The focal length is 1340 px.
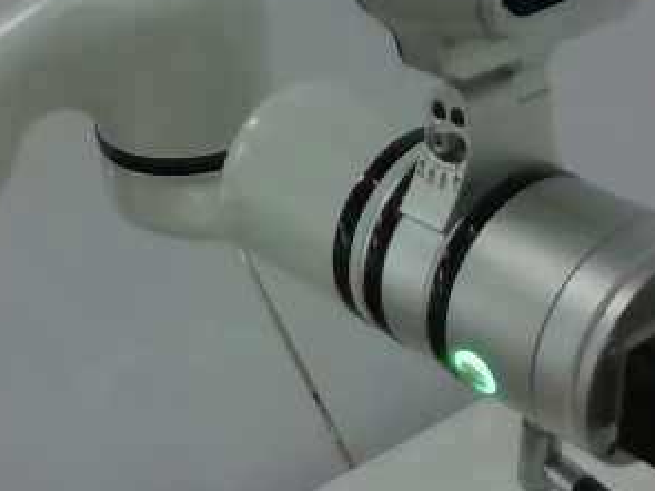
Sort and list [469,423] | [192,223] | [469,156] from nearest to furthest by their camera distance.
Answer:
[469,156] → [192,223] → [469,423]

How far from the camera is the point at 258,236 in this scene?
1.471ft

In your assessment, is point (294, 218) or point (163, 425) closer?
point (294, 218)

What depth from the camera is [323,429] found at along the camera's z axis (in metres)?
0.886

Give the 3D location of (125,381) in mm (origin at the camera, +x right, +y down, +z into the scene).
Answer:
(-131, 88, 863)

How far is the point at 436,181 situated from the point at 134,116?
13.2 centimetres

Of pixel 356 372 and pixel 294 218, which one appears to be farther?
pixel 356 372

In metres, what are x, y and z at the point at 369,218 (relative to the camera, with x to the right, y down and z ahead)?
(0.013, -0.008, 0.411)

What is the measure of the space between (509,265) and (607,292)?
3.0 centimetres

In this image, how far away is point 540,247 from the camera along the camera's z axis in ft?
1.246

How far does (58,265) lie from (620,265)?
1.774 ft

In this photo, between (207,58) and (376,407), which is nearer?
(207,58)

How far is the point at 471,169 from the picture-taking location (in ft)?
1.271

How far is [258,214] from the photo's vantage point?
0.443 meters

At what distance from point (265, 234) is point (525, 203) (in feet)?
0.307

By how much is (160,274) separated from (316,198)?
449 mm

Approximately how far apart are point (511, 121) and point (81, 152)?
50.1 centimetres

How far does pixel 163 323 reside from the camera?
863mm

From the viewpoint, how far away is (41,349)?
0.852m

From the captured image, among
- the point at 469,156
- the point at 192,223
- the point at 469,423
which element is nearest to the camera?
the point at 469,156

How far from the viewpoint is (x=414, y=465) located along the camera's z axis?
80.4 centimetres

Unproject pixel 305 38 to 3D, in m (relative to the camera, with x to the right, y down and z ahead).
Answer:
(-0.014, -0.132, 0.863)

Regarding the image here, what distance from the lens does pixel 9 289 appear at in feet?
2.770
